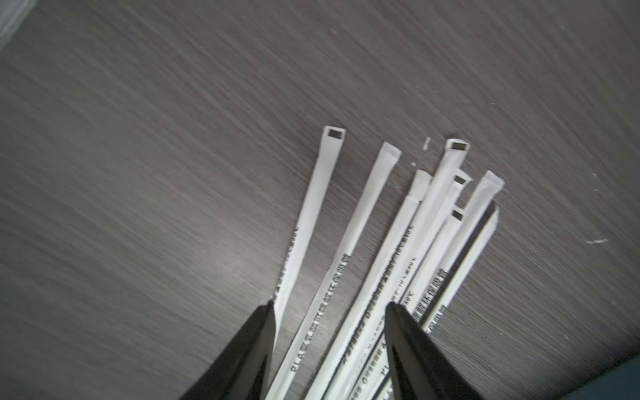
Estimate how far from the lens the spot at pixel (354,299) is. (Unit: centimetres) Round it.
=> Roughly 17cm.
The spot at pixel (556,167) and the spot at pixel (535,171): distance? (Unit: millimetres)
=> Roughly 20mm.
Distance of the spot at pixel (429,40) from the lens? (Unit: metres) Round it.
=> Roughly 0.16m.
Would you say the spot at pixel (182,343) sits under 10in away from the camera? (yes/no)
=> Yes.
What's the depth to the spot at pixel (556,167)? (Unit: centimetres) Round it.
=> Roughly 19cm.
